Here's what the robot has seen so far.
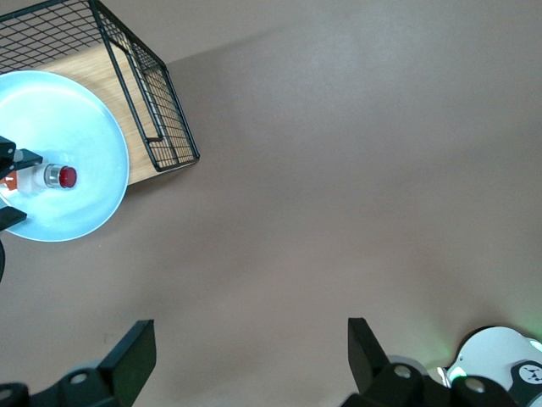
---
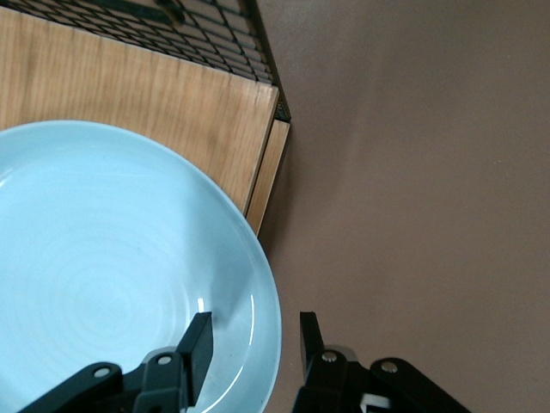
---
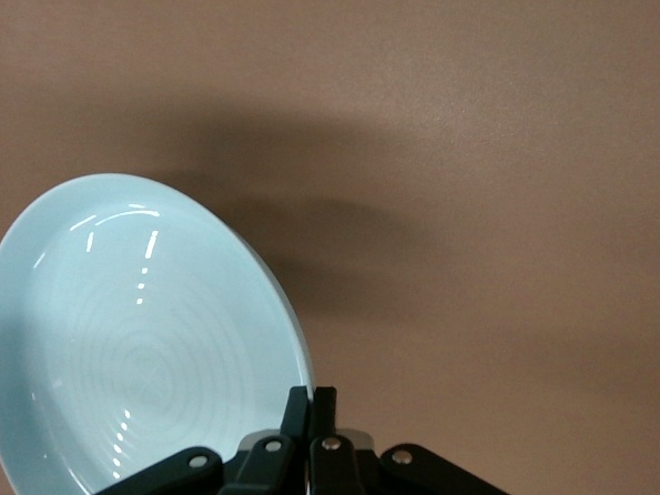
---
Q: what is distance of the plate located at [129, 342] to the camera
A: 0.174 metres
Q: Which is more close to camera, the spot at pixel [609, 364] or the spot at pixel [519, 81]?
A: the spot at pixel [519, 81]
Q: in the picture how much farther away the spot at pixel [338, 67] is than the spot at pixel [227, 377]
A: 0.066 metres
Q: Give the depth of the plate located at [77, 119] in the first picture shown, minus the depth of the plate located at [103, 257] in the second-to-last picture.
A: 0.202 metres
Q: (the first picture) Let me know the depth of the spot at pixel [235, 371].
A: 0.616 metres
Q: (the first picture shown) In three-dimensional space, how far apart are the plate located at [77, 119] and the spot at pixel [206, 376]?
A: 0.498 metres
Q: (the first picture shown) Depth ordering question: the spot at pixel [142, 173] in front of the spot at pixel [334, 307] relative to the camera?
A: yes
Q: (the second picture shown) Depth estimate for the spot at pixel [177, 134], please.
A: 0.151 metres
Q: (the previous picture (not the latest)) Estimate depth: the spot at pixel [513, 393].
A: 0.324 metres
